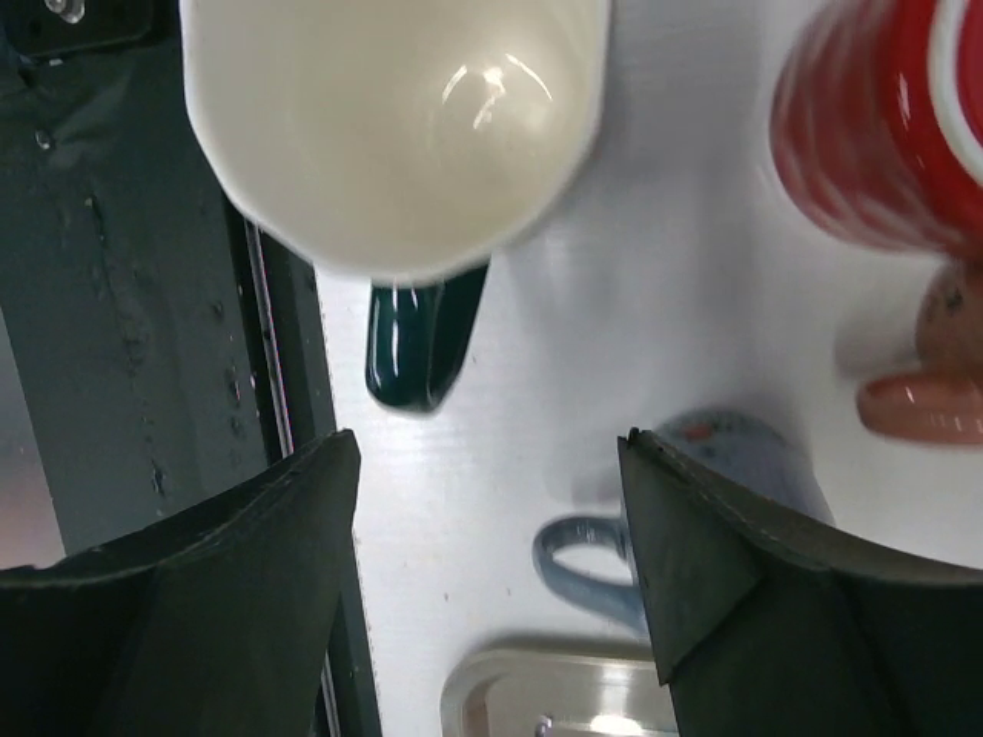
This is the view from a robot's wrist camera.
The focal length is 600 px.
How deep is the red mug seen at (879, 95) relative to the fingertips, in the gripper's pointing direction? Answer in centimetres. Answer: 4.2 cm
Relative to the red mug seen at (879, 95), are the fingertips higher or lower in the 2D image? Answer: lower
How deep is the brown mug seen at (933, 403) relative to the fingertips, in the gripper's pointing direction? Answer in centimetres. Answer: 1.5 cm
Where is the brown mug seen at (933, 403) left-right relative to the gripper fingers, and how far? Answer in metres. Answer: right by 0.120 m
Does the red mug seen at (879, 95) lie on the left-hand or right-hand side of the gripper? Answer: right
